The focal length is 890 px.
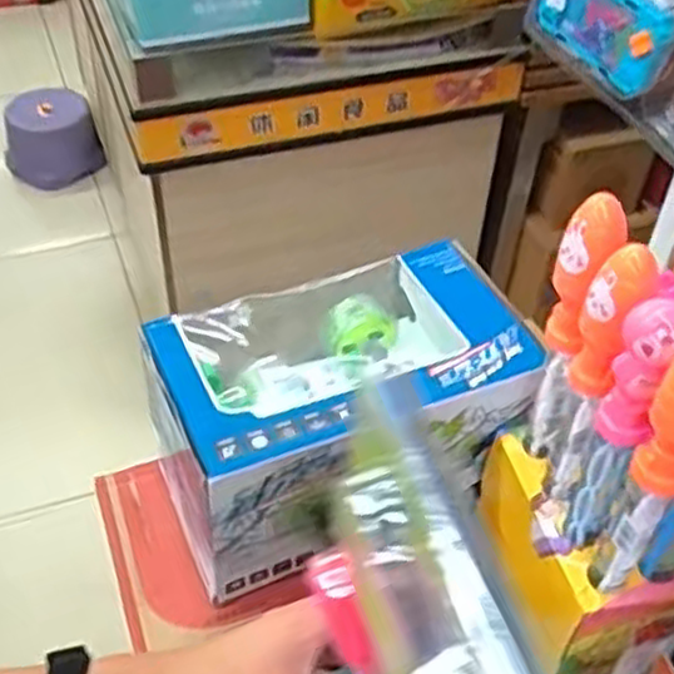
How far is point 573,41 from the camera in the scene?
0.744 metres

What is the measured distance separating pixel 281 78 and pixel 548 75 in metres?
0.530

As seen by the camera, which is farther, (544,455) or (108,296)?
(108,296)

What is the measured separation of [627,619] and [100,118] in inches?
84.72

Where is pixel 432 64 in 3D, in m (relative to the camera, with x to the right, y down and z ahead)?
(0.165, -0.470, 1.530)

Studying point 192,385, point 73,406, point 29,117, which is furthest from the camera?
point 29,117

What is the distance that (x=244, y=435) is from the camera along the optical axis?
24.58 inches

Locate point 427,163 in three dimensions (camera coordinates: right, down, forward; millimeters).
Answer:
(162, -310, 1586)

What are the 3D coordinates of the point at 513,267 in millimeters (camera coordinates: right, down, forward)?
(399, -158, 2015)

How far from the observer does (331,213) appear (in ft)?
5.328

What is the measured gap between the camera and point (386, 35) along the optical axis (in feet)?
4.799

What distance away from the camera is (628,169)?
73.09 inches

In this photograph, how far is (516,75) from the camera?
5.256 ft

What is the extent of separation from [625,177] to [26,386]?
1.329 m

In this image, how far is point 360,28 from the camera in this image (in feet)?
4.698

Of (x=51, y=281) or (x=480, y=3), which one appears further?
(x=51, y=281)

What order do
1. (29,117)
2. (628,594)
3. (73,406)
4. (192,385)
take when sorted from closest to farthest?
(628,594)
(192,385)
(73,406)
(29,117)

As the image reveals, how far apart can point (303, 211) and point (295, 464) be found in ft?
3.361

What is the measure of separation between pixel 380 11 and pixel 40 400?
3.396 ft

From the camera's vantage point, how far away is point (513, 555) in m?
0.745

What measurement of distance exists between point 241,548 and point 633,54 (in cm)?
47.7

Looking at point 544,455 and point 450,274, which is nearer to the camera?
point 544,455

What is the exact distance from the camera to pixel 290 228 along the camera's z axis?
5.354ft
